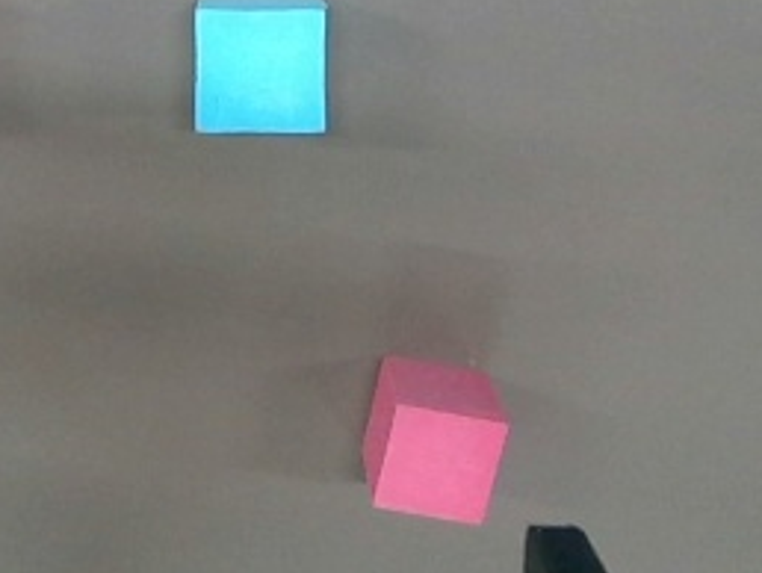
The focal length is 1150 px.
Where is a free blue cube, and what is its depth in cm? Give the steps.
Position in the image: (258, 39)
Endpoints: (196, 63), (326, 63)
Apparent span = 326 - 196 = 130 px
Real span ≈ 6.0 cm
Distance from the camera = focal length × real span / apparent span = 1150 × 6.0 / 130 = 53.1 cm
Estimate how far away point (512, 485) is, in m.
0.65
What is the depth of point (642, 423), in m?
0.64
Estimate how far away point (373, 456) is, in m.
0.60
